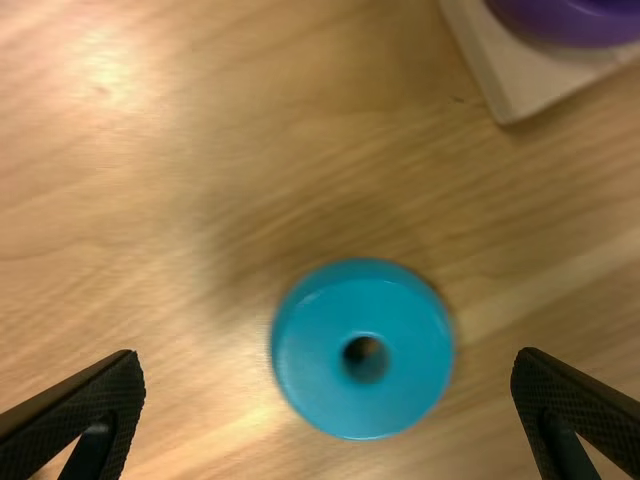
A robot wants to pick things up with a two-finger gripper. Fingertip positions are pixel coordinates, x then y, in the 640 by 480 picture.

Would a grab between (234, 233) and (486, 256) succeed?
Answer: No

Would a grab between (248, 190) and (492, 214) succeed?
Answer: No

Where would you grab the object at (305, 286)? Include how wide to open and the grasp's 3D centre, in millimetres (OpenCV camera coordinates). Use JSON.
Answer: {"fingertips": [[245, 364], [471, 312]], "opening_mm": 84, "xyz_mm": [13, 36, 141]}

